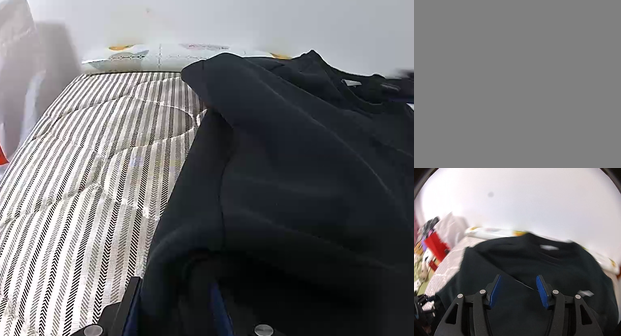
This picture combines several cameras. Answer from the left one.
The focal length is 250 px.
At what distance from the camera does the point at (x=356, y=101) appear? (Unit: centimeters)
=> Estimated at 31 cm.
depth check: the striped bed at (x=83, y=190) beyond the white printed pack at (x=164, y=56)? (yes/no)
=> No.
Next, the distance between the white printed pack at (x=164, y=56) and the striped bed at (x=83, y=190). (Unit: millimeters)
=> roughly 238 mm
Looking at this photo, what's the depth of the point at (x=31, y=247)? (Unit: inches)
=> I'd say 5 in.
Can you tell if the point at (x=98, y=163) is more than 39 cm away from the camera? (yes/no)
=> No.
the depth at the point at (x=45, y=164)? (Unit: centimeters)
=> Approximately 18 cm.
